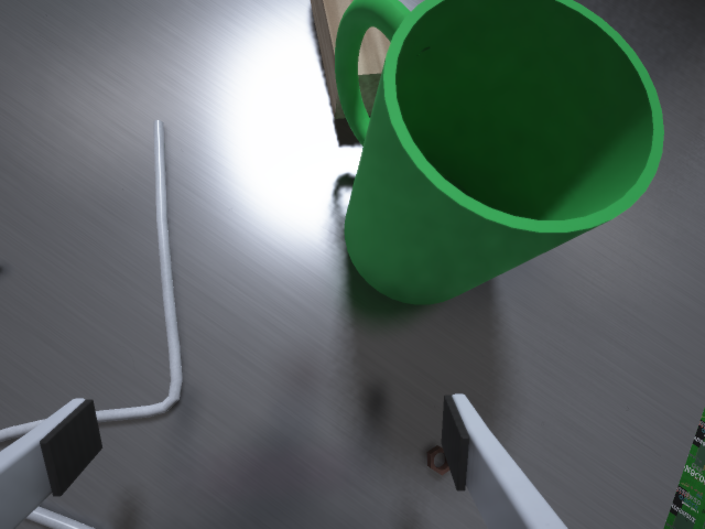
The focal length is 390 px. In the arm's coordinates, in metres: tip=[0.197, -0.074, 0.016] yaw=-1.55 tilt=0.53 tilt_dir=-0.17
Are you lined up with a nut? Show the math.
Nut: at (431, 461)
Spot straight below the gripper: (282, 405)
Gap right in the picture ≈ 0.065 m
Gap up in the picture ≈ -0.023 m
Picture right, in the arm's axes = (cos(yaw), sin(yaw)) = (cos(-1.55), sin(-1.55)) = (0.021, -1.000)
Picture up, in the arm's axes = (-sin(yaw), cos(yaw)) = (1.000, 0.021)
Move = gap right × picture right + gap up × picture up = 0.065 × (0.021, -1.000) + (-0.023) × (1.000, 0.021) = (-0.022, -0.065) m
Target = tip + move = (0.197, -0.074) + (-0.022, -0.065) = (0.175, -0.139) m
Length of the move = √((-0.022)² + (-0.065)²) = 0.069 m
Lined up (within 0.02 m)? 0.069 ≥ 0.02, so no
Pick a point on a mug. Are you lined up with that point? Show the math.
Mug: at (494, 133)
Spot straight below the gripper: (282, 405)
Gap right in the picture ≈ 0.086 m
Gap up in the picture ≈ 0.109 m
Picture right, in the arm's axes = (cos(yaw), sin(yaw)) = (cos(-1.55), sin(-1.55)) = (0.021, -1.000)
Picture up, in the arm's axes = (-sin(yaw), cos(yaw)) = (1.000, 0.021)
Move = gap right × picture right + gap up × picture up = 0.086 × (0.021, -1.000) + 0.109 × (1.000, 0.021) = (0.111, -0.084) m
Target = tip + move = (0.197, -0.074) + (0.111, -0.084) = (0.308, -0.158) m
Length of the move = √(0.111² + (-0.084)²) = 0.139 m
Lined up (within 0.02 m)? 0.139 ≥ 0.02, so no
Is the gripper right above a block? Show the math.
Block: at (368, 53)
Spot straight below the gripper: (282, 405)
Gap right in the picture ≈ 0.036 m
Gap up in the picture ≈ 0.160 m
Picture right, in the arm's axes = (cos(yaw), sin(yaw)) = (cos(-1.55), sin(-1.55)) = (0.021, -1.000)
Picture up, in the arm's axes = (-sin(yaw), cos(yaw)) = (1.000, 0.021)
Move = gap right × picture right + gap up × picture up = 0.036 × (0.021, -1.000) + 0.160 × (1.000, 0.021) = (0.161, -0.033) m
Target = tip + move = (0.197, -0.074) + (0.161, -0.033) = (0.358, -0.107) m
Length of the move = √(0.161² + (-0.033)²) = 0.164 m
Lined up (within 0.02 m)? 0.164 ≥ 0.02, so no
